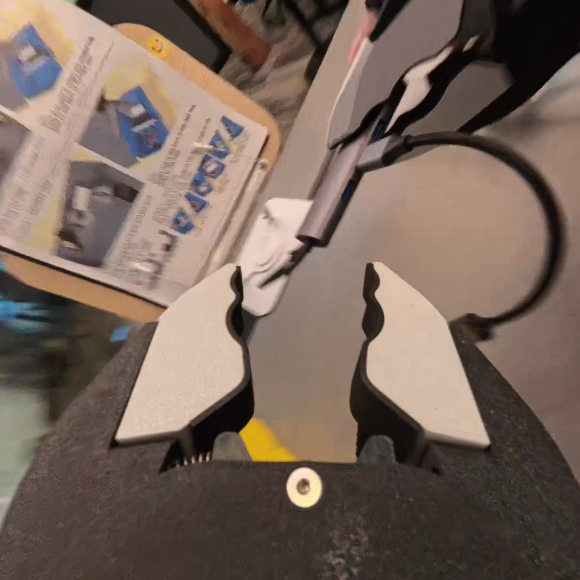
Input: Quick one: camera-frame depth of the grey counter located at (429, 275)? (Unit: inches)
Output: Looks like 13.4 inches.
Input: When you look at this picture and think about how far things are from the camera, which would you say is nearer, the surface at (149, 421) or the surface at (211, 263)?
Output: It looks like the surface at (149, 421) is nearer.
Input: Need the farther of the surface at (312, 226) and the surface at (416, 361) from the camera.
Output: The surface at (312, 226) is deeper.
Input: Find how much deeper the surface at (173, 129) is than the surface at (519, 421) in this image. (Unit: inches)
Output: That's about 12.5 inches.
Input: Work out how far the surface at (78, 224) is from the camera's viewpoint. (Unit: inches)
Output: 14.4 inches from the camera.
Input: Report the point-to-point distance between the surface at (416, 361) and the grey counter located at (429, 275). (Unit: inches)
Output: My estimate is 11.7 inches.
